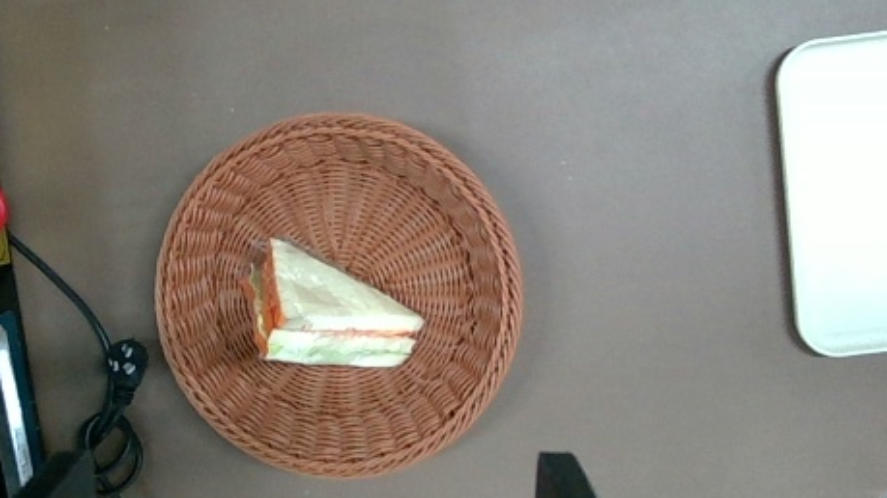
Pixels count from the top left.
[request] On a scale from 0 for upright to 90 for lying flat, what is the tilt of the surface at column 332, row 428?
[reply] About 48 deg
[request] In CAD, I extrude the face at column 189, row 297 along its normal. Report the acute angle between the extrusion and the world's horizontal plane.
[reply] About 34 deg
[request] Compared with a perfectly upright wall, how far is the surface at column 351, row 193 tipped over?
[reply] About 89 deg
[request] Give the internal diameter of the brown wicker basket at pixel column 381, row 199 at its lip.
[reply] About 27 centimetres
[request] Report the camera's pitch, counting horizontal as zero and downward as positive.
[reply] About 83 deg
